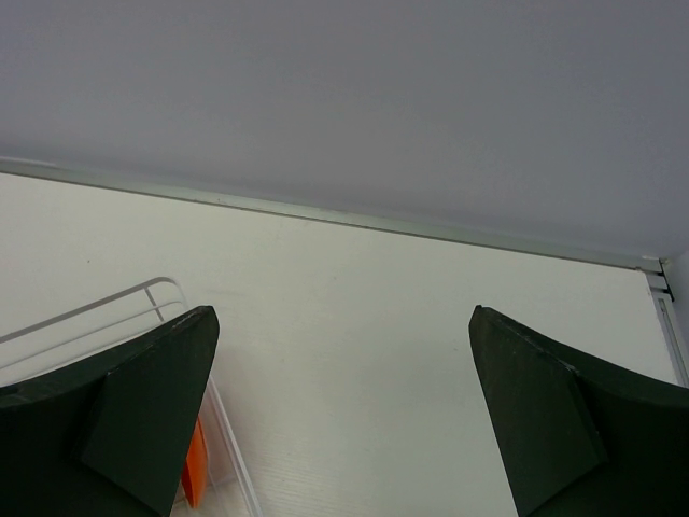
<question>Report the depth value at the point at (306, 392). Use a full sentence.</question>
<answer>Seen from the camera, the point at (306, 392) lies at a depth of 18.9 inches.</answer>
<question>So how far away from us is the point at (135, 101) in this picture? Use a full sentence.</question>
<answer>The point at (135, 101) appears at a camera distance of 21.2 inches.</answer>
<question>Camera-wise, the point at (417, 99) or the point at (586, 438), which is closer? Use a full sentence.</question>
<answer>Weighing the point at (417, 99) against the point at (586, 438) for camera distance, the nearer is the point at (586, 438).</answer>
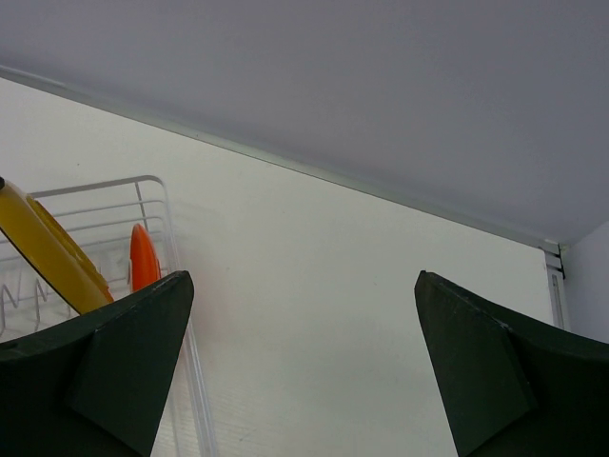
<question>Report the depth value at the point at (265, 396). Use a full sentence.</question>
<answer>Seen from the camera, the point at (265, 396) lies at a depth of 17.0 inches.</answer>
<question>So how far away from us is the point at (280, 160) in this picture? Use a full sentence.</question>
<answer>The point at (280, 160) appears at a camera distance of 25.9 inches.</answer>
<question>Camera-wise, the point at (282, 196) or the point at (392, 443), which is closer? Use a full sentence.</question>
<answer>Weighing the point at (282, 196) against the point at (392, 443) for camera distance, the nearer is the point at (392, 443).</answer>
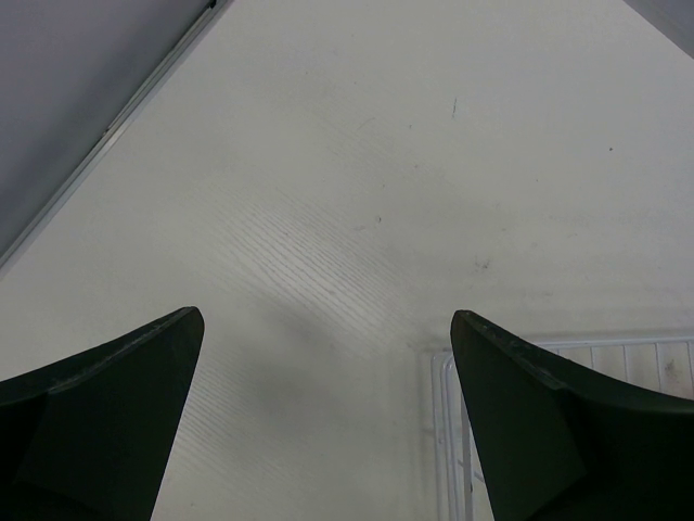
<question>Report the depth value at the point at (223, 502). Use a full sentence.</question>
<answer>Seen from the camera, the point at (223, 502) lies at a depth of 11.8 inches.</answer>
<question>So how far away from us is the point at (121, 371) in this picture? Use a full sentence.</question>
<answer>The point at (121, 371) appears at a camera distance of 3.7 inches.</answer>
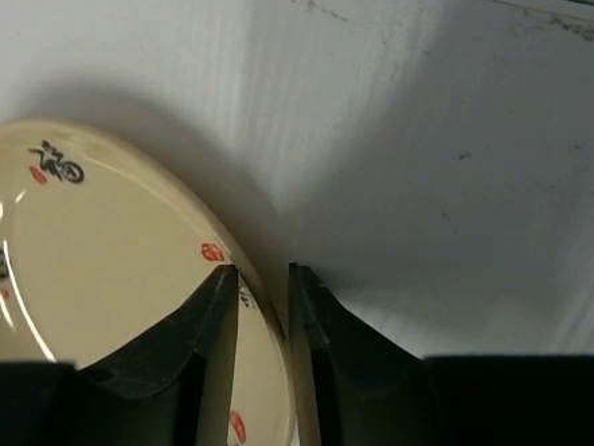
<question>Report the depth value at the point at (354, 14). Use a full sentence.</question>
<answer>Seen from the camera, the point at (354, 14) lies at a depth of 4.4 inches.</answer>
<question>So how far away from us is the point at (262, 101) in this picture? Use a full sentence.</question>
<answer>The point at (262, 101) appears at a camera distance of 5.1 inches.</answer>
